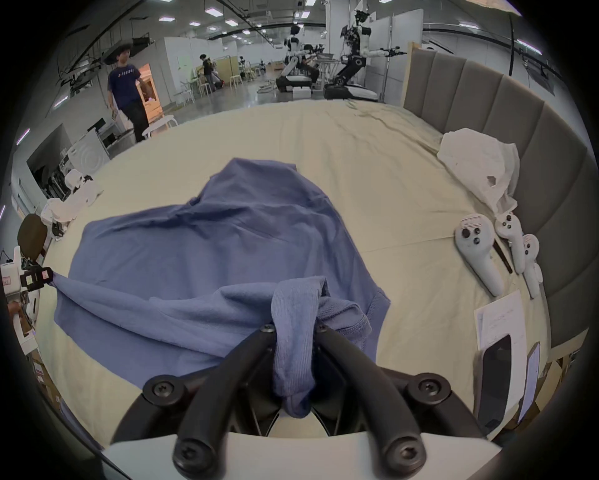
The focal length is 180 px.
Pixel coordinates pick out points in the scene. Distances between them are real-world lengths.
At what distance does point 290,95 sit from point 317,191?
353.2 centimetres

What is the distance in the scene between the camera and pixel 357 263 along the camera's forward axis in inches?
7.41

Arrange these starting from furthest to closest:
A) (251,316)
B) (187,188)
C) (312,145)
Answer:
(312,145), (187,188), (251,316)

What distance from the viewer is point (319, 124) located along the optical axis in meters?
0.420

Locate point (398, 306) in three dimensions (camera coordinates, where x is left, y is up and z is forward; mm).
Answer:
(-107, -71, 165)

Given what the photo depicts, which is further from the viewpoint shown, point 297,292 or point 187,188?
point 187,188

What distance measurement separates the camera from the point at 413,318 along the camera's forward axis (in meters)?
0.156

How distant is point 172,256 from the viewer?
20.5cm

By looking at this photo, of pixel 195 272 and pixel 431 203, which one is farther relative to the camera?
pixel 431 203

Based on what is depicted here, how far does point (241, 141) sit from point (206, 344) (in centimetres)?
42.4

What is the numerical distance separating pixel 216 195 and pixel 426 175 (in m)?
0.386

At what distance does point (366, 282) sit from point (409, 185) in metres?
0.212

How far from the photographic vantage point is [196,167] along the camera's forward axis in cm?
32.7

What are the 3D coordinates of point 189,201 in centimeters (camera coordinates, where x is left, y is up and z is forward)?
(16.7, 5.9, 23.1)

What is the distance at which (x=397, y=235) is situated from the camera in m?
0.214

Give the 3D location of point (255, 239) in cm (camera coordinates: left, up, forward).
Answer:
(5.4, 0.1, 21.1)

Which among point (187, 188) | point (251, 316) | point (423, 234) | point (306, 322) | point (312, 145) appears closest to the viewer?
point (306, 322)

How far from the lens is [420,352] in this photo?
135 mm

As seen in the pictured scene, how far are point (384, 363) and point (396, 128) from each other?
58.4 centimetres

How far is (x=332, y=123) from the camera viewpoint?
1.397ft

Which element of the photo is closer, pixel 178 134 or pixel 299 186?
pixel 299 186

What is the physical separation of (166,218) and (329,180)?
0.272 metres

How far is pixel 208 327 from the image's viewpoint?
13.3 centimetres
